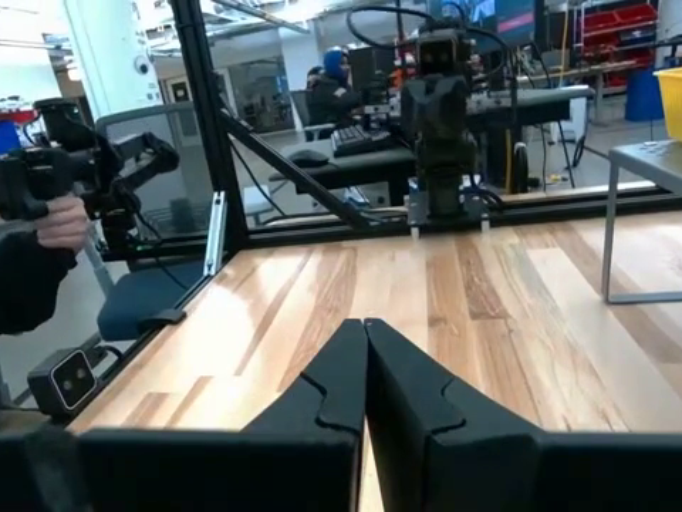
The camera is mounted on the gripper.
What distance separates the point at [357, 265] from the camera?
Maybe 66.1 centimeters.
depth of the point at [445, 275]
The camera is 58.8 centimeters from the point at [445, 275].
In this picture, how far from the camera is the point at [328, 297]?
Depth: 57.7 centimeters.
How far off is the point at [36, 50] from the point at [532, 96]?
That's roughly 524.9 centimeters.
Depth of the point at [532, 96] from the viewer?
Maybe 117.2 centimeters.
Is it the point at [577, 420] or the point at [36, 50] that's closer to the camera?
The nearer one is the point at [577, 420].
